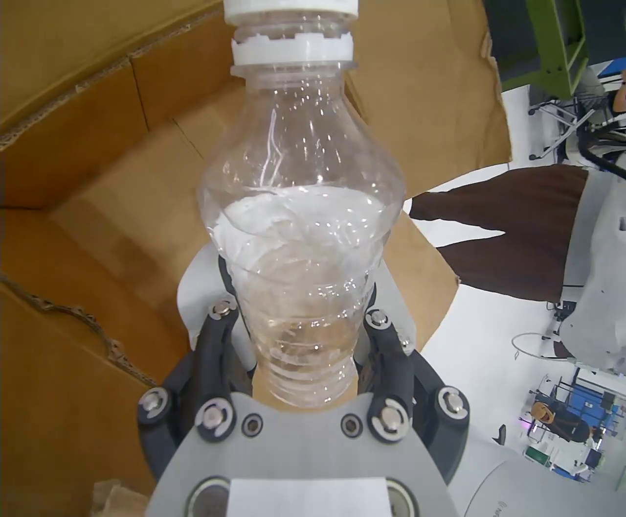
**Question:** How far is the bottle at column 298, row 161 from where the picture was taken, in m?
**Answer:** 0.065 metres

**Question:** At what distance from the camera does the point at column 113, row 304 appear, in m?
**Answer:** 0.227 metres

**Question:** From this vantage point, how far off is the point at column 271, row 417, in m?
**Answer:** 0.057 metres

